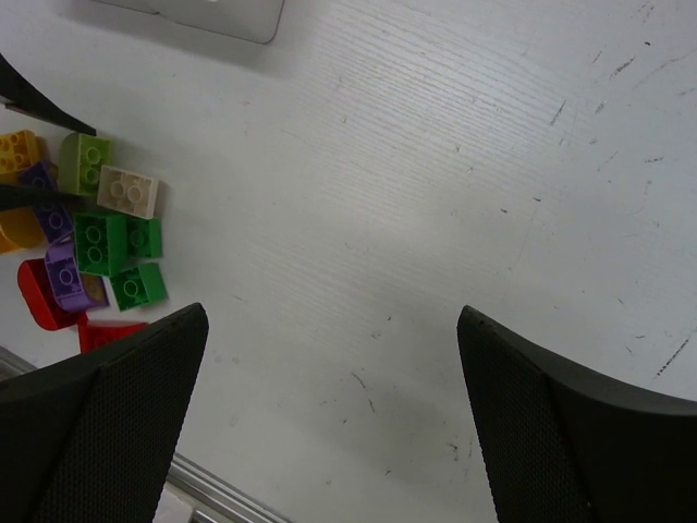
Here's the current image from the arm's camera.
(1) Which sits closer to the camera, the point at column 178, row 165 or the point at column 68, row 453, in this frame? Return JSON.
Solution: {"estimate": "point at column 68, row 453"}
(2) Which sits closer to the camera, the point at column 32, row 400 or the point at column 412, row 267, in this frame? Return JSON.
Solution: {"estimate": "point at column 32, row 400"}
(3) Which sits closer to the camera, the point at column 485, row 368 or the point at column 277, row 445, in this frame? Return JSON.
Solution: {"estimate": "point at column 485, row 368"}
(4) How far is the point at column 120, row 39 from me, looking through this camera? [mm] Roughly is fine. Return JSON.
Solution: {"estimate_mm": 336}
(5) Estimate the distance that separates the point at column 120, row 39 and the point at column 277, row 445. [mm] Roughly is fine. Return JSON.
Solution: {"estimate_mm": 350}
